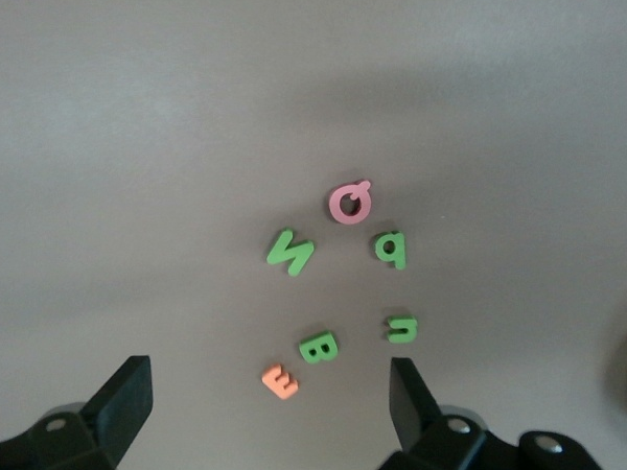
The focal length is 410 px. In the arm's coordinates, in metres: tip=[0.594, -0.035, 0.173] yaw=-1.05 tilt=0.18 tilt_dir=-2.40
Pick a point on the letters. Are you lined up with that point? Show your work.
Letters: pixel (292, 252)
Going straight down, the gripper lands at: (274, 248)
Gap right in the picture ≈ 0.014 m
Gap up in the picture ≈ -0.003 m
Picture right, in the arm's axes = (cos(yaw), sin(yaw)) = (cos(-1.05), sin(-1.05)) = (0.498, -0.867)
Picture up, in the arm's axes = (-sin(yaw), cos(yaw)) = (0.867, 0.498)
Move = gap right × picture right + gap up × picture up = 0.014 × (0.498, -0.867) + (-0.003) × (0.867, 0.498) = (0.004, -0.014) m
New position = tip + move = (0.594, -0.035) + (0.004, -0.014) = (0.598, -0.049) m
Length of the move = √(0.004² + (-0.014)²) = 0.015 m
Lined up (within 0.02 m)? 0.015 < 0.02, so yes
